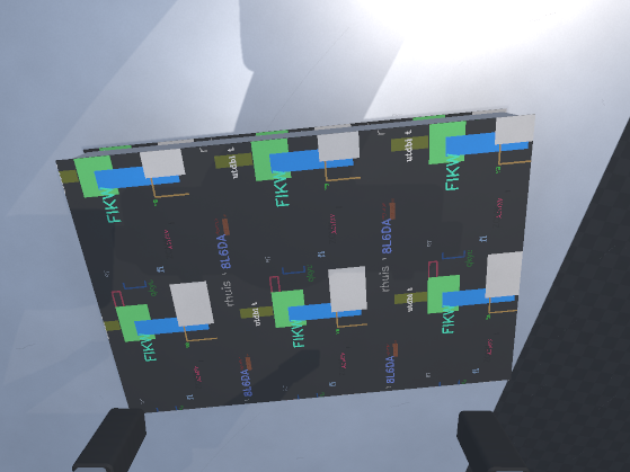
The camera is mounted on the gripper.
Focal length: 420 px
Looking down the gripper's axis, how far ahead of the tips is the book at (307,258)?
That'd be 9.2 centimetres.
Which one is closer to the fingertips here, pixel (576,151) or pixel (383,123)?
That's pixel (383,123).
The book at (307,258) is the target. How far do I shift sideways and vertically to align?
0.1 centimetres to the right and 2.0 centimetres up in the gripper frame.
